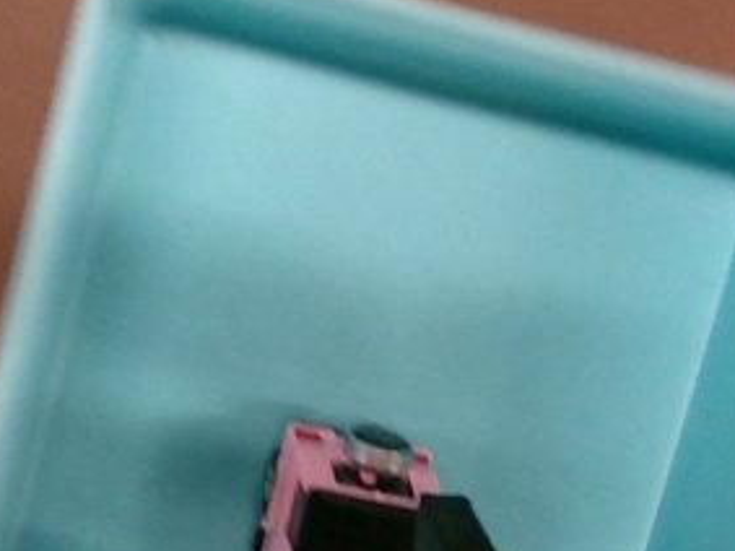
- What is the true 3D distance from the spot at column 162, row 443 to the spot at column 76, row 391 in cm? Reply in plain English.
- Around 3.4 cm, point to point.
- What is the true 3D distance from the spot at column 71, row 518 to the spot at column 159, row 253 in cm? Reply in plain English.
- About 9.8 cm, straight-line.
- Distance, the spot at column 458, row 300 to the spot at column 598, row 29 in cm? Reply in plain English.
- Approximately 10.3 cm.
